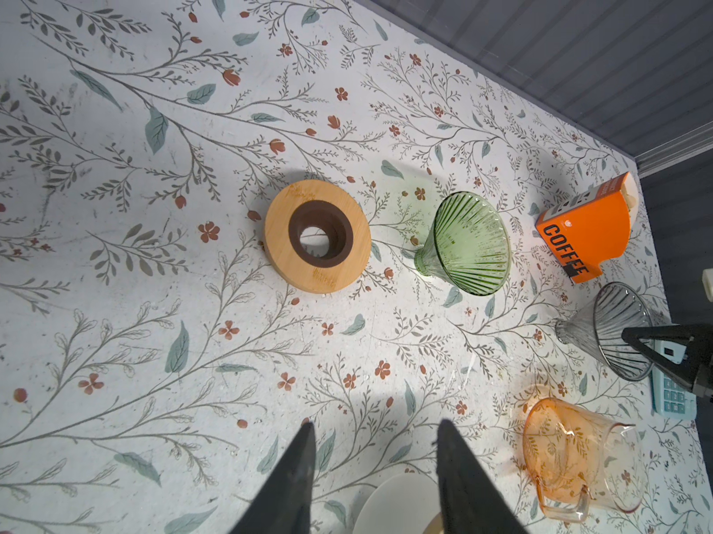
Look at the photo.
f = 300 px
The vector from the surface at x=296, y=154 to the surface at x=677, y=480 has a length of 0.74 meters.
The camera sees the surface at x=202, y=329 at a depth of 0.25 meters.
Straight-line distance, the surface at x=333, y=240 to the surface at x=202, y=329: 0.13 meters.
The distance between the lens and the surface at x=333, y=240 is 0.30 meters.
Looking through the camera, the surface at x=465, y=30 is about 0.47 meters away.
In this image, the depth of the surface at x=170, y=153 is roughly 0.27 meters.
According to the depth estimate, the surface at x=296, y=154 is 0.31 meters from the camera.
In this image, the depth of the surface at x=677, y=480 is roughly 0.45 meters.
